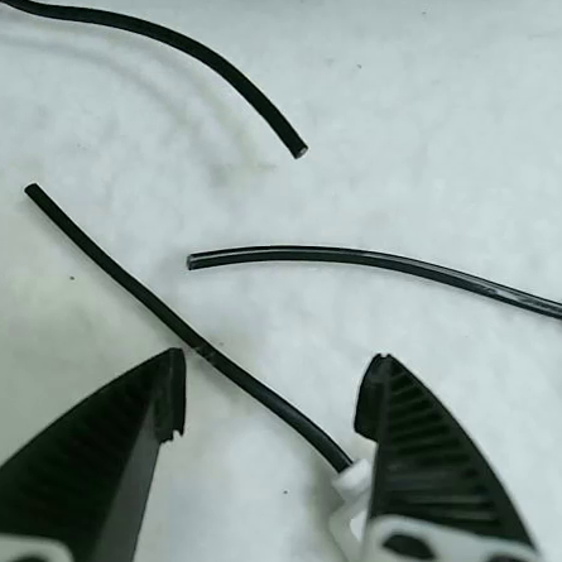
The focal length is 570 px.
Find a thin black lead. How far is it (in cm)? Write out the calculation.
Location: (173, 316)
Edges: (24, 189), (346, 466)
Size in pixels = sqrt((346 - 24)^2 + (466 - 189)^2) = 425 px
Real size: about 13.6 cm
Depth = focal length * real size / size in pixels = 570 * 13.6 / 425 = 18.2 cm
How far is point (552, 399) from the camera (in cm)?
18.2
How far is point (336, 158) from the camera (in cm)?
20.9
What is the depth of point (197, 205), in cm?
20.0
